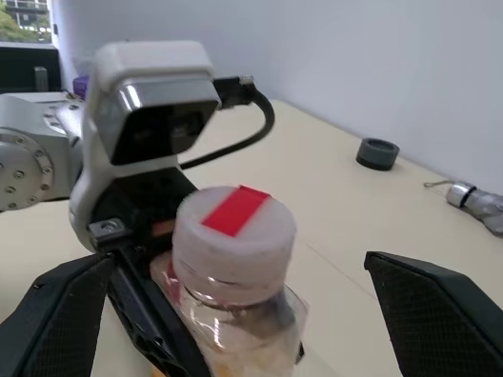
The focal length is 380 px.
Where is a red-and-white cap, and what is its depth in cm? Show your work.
Position in the image: (234, 229)
Edges: (173, 234), (290, 255)
Size in pixels = sqrt((290 - 173)^2 + (255 - 234)^2) = 119 px
Real size ≈ 3.8 cm
Depth = focal length * real size / size in pixels = 380 * 3.8 / 119 = 12.1 cm
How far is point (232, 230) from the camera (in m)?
0.116
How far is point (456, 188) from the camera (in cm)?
55.6
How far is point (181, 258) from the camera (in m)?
0.121
